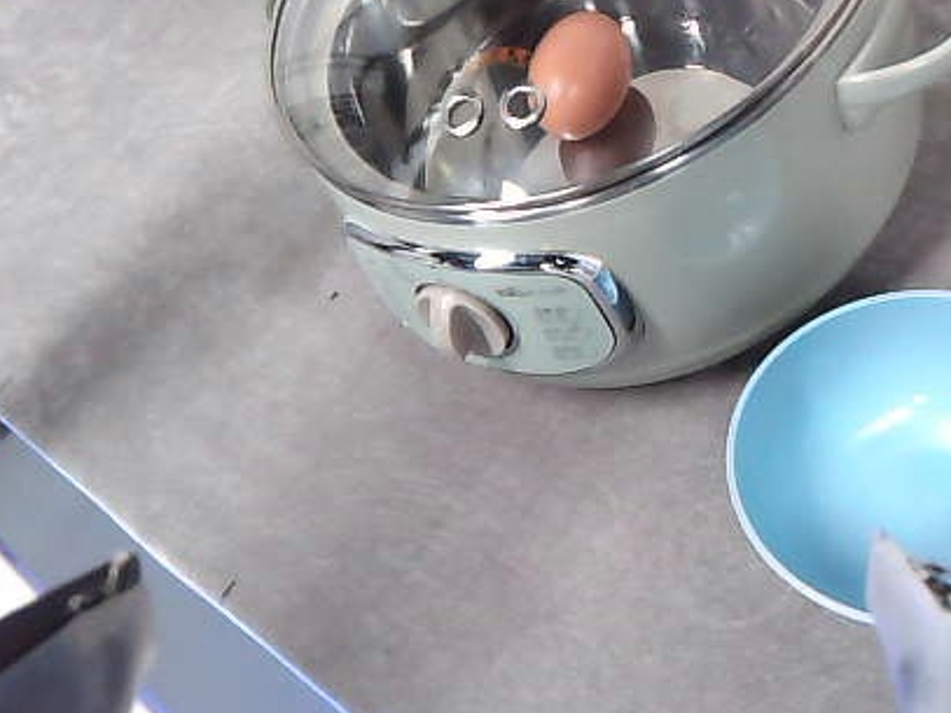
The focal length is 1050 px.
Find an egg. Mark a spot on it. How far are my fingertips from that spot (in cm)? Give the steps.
Where the fingertips would meet: at (520, 583), depth ≈ 13.4 cm
Egg: at (582, 57), depth ≈ 43.4 cm
Forward = object depth − fingertip depth = 43.4 − 13.4 = 30.0 cm
Right of the fingertips ≈ 2.6 cm
Down from the fingertips ≈ -15.9 cm
Distance = √(forward² + right² + down²) = √(30.0² + 2.6² + (-15.9)²) = 34.1 cm
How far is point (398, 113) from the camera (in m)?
0.450
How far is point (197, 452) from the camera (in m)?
0.522
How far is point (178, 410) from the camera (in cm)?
54.0
